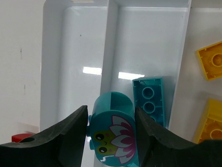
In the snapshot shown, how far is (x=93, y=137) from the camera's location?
136 mm

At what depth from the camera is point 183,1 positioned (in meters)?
0.162

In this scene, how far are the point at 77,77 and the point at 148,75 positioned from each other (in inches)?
3.78

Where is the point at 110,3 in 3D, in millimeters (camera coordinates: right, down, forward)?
(0, -86, 182)

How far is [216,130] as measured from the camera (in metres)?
0.159

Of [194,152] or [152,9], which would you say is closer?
[194,152]

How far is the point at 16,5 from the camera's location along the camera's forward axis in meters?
0.256

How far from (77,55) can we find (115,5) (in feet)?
0.261

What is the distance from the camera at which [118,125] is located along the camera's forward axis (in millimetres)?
132

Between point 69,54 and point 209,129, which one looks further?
point 69,54

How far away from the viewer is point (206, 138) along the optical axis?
0.162m

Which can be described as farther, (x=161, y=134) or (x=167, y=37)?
(x=167, y=37)

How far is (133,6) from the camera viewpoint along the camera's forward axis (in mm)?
194

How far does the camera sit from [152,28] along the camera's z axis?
0.190m

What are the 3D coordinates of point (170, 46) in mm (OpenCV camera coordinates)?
(67, -41, 185)

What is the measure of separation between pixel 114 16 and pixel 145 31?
0.041 m

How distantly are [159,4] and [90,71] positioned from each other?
11.3 centimetres
